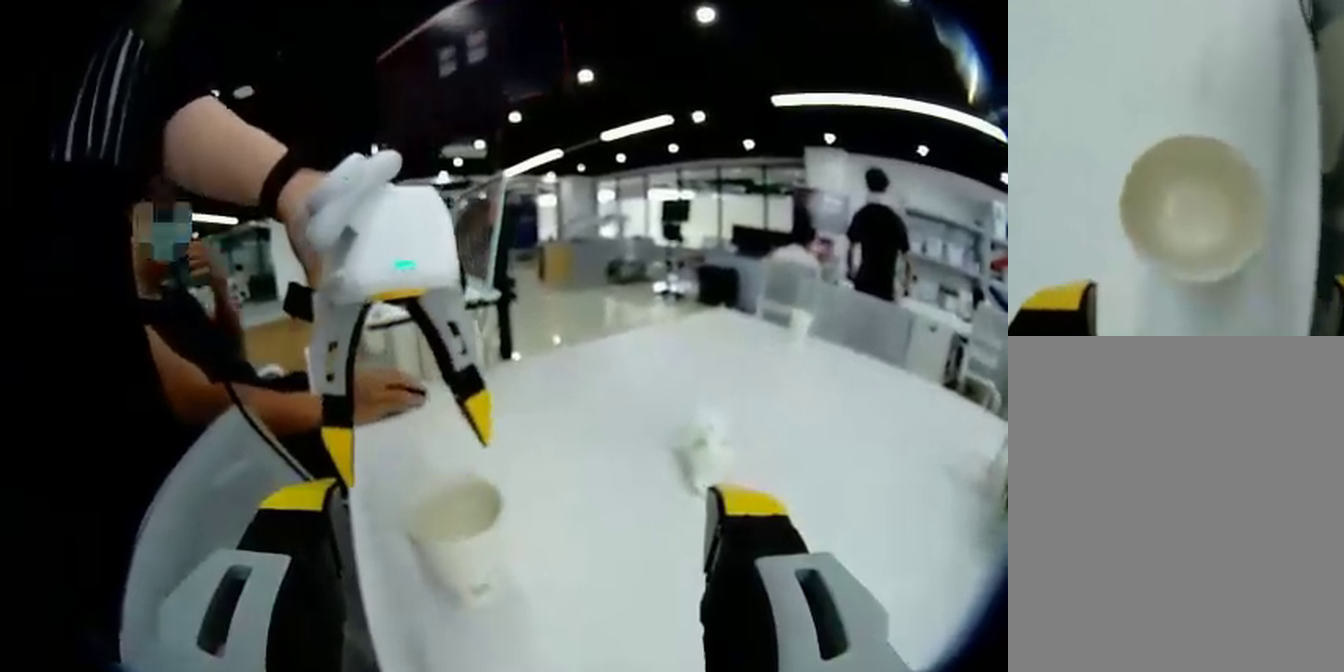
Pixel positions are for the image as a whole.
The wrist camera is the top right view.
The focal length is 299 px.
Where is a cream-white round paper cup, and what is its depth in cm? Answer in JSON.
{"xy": [1193, 209], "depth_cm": 15.3}
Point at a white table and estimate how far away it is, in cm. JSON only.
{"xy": [1052, 52], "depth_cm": 27.6}
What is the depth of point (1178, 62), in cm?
27.3
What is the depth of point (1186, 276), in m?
0.137
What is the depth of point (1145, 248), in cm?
14.1
